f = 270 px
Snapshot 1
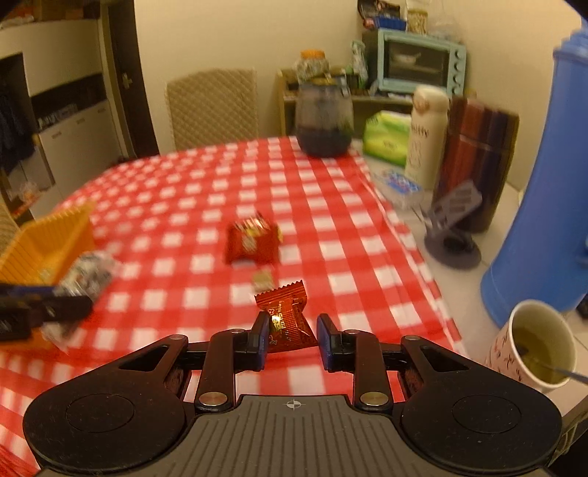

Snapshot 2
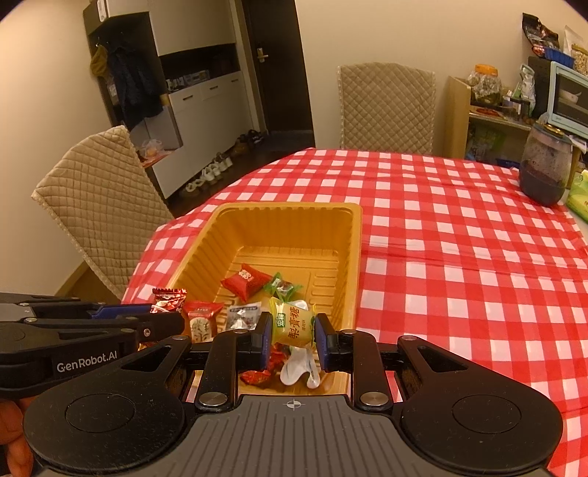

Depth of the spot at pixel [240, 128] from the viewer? About 2877 mm from the camera.
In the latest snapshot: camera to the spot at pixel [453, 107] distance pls 951 mm or so.
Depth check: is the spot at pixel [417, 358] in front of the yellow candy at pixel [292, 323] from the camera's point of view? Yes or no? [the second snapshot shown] Yes
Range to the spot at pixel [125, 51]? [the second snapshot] Somewhere near 1404 mm.
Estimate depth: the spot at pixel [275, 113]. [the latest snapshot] Roughly 3073 mm from the viewpoint.
